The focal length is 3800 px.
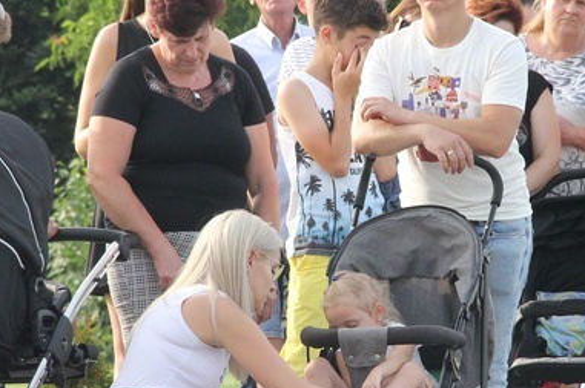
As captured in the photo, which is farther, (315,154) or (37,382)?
(315,154)

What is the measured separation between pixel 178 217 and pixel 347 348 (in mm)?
1353

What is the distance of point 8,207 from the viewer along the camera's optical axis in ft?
41.1

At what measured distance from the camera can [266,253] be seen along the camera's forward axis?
12847 mm

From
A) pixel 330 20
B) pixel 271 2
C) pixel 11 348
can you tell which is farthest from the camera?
pixel 271 2

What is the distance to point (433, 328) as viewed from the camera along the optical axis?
13.0 metres

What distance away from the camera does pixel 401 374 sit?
13.3 meters

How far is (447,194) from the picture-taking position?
15.1 m

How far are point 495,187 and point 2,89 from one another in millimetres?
46043

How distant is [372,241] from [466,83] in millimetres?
910

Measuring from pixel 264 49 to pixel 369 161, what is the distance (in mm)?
4162

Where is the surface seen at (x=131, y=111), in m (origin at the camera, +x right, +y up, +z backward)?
(-0.59, 0.31, -14.03)

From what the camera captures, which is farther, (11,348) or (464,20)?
(464,20)

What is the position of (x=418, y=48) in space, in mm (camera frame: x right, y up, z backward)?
(497, 576, -15023)

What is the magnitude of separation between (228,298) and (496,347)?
2.42 meters

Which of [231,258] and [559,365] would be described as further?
[559,365]

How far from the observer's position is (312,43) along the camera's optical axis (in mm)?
16104

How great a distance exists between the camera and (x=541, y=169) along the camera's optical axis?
16.5 metres

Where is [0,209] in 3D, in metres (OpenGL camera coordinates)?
(-0.95, -0.05, -12.46)

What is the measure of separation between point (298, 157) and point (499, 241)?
932 millimetres

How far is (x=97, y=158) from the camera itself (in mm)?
14037

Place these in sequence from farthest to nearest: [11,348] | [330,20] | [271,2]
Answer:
[271,2] → [330,20] → [11,348]

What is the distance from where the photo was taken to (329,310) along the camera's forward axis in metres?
13.6
